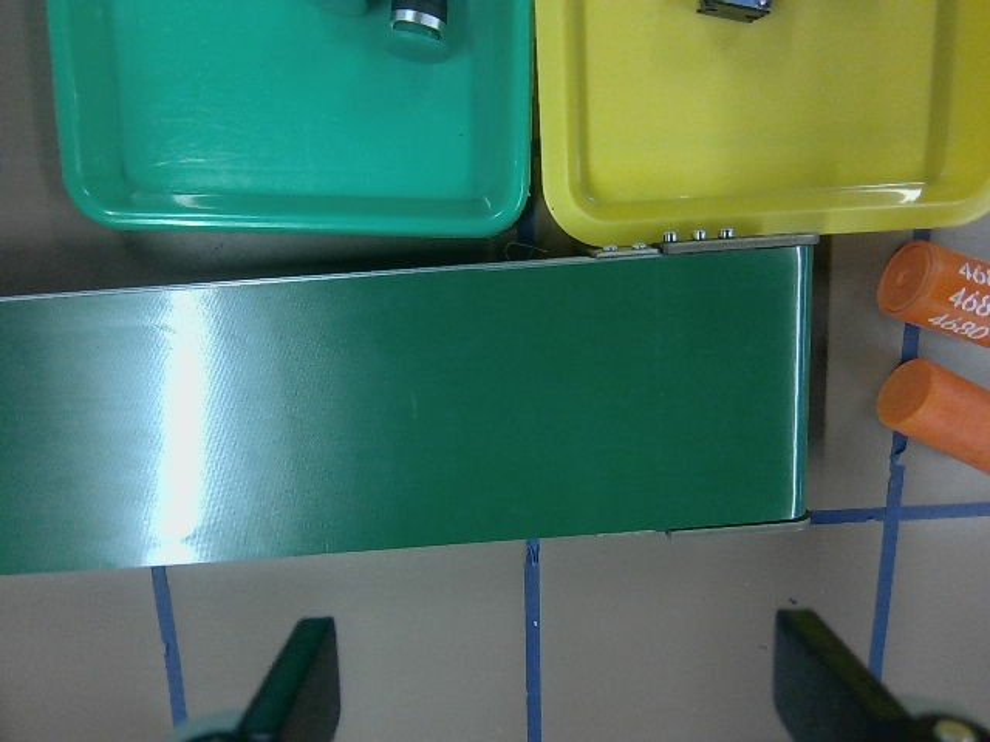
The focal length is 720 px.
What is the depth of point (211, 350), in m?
0.37
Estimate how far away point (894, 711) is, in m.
0.11
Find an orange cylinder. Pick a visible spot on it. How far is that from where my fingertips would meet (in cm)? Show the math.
Where the fingertips would meet: pixel (552, 634), depth ≈ 16.0 cm
Orange cylinder: pixel (933, 405), depth ≈ 41.9 cm
Ahead = object depth − fingertip depth = 41.9 − 16.0 = 25.9 cm
Right of the fingertips ≈ 24.1 cm
Down from the fingertips ≈ -3.7 cm
Total distance = √(ahead² + right² + down²) = √(25.9² + 24.1² + (-3.7)²) = 35.6 cm
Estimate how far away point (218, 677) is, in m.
0.49
